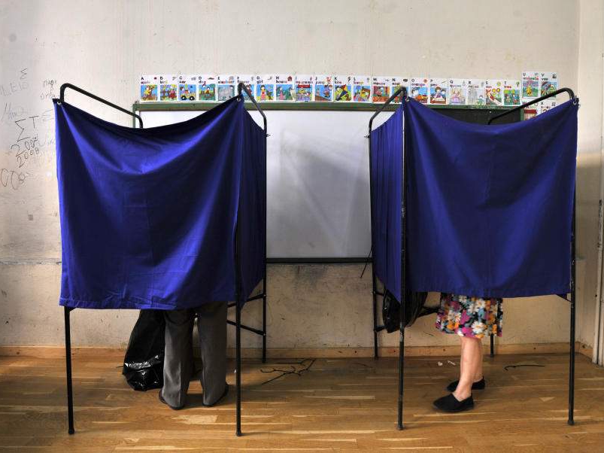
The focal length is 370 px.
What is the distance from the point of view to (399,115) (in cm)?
178

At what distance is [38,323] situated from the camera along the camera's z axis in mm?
2813

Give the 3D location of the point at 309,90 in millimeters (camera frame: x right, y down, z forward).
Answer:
(58, -972, 2657)

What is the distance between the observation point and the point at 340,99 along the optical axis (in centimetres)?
265

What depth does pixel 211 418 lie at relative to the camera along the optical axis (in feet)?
6.53

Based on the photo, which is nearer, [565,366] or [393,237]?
[393,237]

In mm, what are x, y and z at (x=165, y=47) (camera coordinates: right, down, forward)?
(-970, -1274, 2704)

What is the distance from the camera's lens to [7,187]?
281 centimetres

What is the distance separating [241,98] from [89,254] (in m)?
1.02

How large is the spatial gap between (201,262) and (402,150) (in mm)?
1092

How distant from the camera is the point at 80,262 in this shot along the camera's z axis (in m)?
1.79

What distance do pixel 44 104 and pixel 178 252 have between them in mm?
1892

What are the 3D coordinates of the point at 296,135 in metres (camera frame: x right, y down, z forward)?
(-0.03, -0.66, 2.67)

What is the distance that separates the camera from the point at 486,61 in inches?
104

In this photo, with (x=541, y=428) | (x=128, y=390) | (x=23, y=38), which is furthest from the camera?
(x=23, y=38)

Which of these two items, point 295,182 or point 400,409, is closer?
point 400,409

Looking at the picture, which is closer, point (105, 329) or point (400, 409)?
point (400, 409)

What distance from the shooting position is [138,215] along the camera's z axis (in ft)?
5.79

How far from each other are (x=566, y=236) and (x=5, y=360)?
3.67 metres

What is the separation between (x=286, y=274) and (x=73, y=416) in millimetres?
1443

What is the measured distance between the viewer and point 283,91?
2660mm

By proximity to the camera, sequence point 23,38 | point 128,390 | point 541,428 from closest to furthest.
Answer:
point 541,428 < point 128,390 < point 23,38

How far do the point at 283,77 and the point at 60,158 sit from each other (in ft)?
5.01
